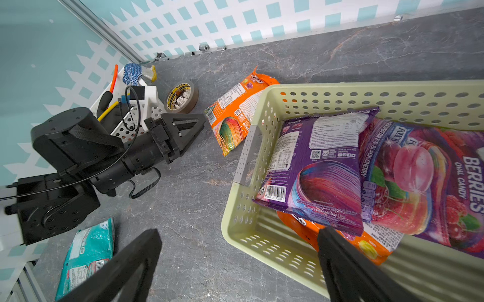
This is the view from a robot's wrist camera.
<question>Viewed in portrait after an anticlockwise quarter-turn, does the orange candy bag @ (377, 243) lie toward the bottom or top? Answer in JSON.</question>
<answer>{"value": "top"}</answer>
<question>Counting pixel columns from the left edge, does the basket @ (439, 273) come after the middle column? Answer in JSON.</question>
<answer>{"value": "yes"}</answer>
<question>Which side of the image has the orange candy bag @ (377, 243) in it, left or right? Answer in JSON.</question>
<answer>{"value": "right"}</answer>
